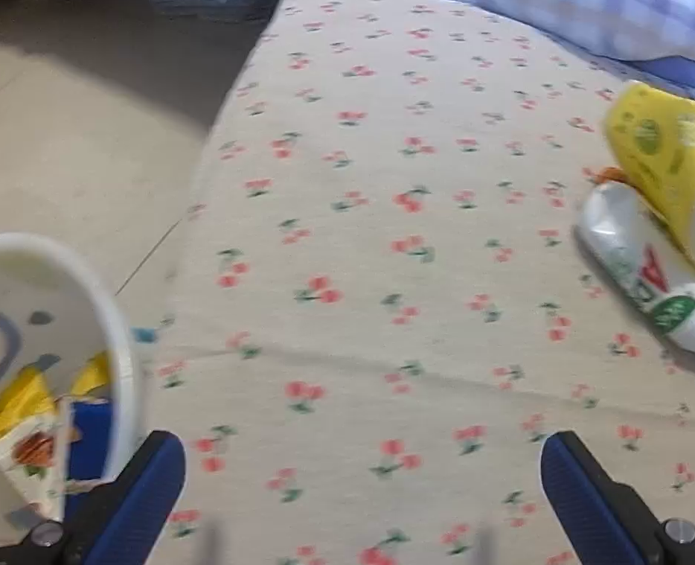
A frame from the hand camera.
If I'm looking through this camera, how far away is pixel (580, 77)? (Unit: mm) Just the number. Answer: 298
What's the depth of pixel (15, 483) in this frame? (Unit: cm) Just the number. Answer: 20.0
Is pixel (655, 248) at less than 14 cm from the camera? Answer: No
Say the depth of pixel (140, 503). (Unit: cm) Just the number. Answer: 7.9
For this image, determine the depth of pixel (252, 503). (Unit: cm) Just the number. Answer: 15.2
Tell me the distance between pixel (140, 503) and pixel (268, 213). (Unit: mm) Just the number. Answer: 156
